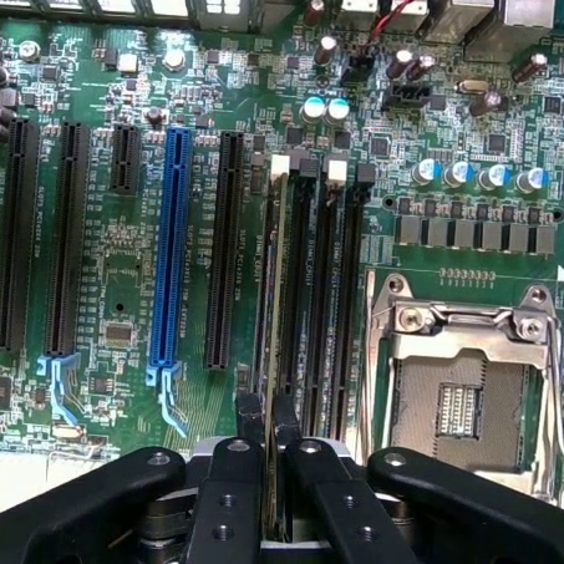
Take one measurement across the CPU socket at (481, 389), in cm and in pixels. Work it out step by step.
Actual size ≈ 7.7 cm
Edges: (363, 380), (559, 395)
Size in pixels = √((559 - 363)² + (395 - 380)²) = 197 px
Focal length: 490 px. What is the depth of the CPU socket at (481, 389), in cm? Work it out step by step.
Distance = focal length × actual size / size in pixels = 490 × 7.7 / 197 = 19.2 cm
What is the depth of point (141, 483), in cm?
9.4
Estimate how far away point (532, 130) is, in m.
0.190
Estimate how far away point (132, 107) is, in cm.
19.3
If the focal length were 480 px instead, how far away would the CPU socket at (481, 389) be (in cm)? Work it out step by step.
Distance = focal length × actual size / size in pixels = 480 × 7.7 / 197 = 18.8 cm
